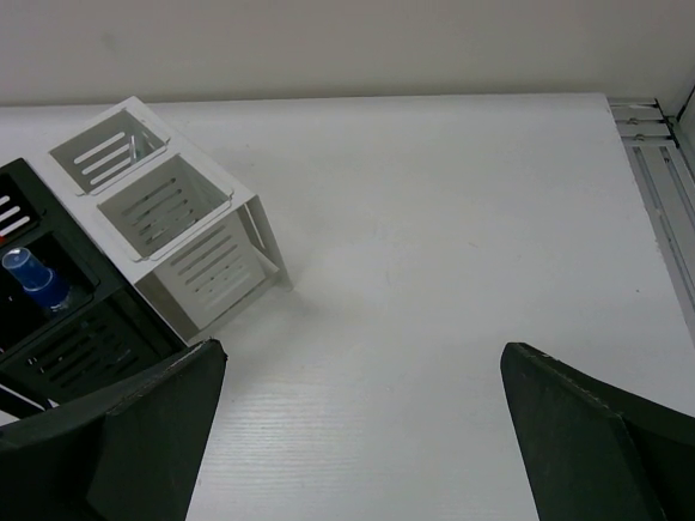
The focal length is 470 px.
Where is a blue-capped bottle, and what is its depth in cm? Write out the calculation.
Pixel: (41, 282)
Edge pixels: (26, 292), (48, 267)
Size in pixels = sqrt((48 - 26)^2 + (292 - 267)^2) = 33 px
Physical size: about 2.1 cm
Depth = focal length * physical size / size in pixels = 470 * 2.1 / 33 = 29.9 cm
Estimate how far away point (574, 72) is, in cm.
56.5
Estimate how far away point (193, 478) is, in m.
0.126
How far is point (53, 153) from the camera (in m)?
0.395
